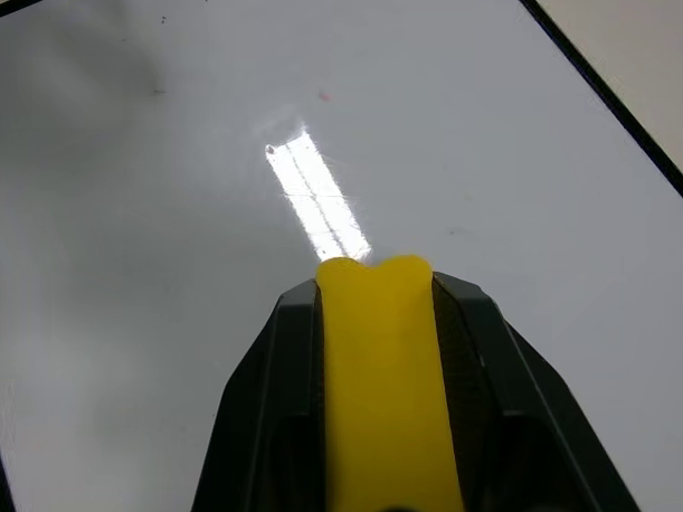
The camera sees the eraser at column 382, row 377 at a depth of 8.4 cm.
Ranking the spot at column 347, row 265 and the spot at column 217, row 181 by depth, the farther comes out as the spot at column 217, row 181.
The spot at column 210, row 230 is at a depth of 12.0 cm.
